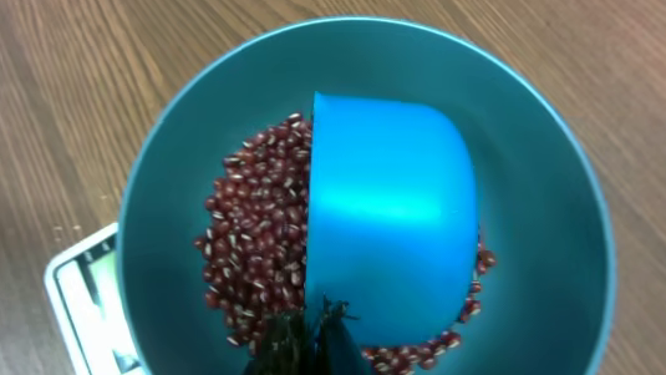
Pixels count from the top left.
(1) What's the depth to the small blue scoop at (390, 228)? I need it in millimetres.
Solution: 99 millimetres
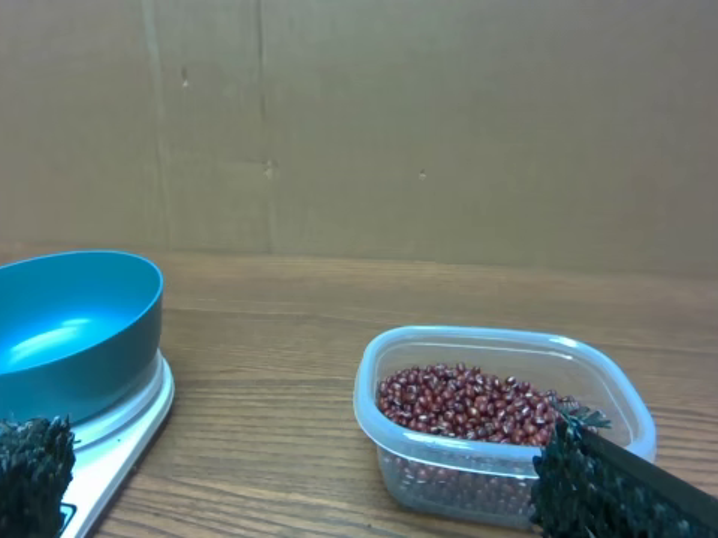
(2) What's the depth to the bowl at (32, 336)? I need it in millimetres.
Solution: 368 millimetres
